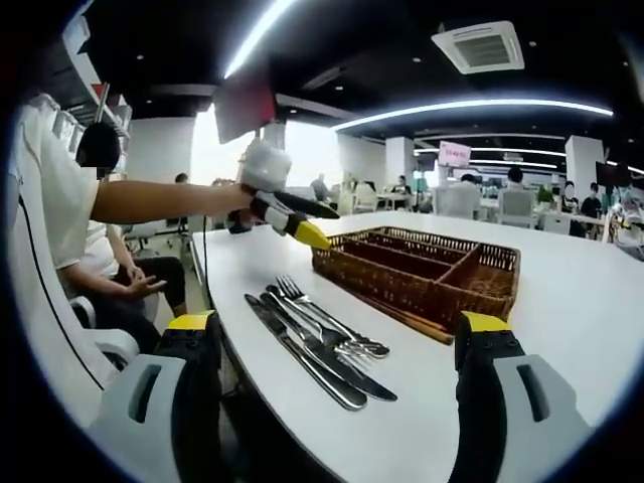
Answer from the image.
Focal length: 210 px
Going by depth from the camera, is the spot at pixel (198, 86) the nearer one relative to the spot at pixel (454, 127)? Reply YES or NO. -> YES
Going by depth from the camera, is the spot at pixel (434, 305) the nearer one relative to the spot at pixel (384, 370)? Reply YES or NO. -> NO
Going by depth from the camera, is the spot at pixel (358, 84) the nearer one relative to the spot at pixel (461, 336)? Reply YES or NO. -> NO
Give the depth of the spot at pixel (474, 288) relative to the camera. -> 274 millimetres
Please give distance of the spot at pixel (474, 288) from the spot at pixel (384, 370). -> 219 millimetres
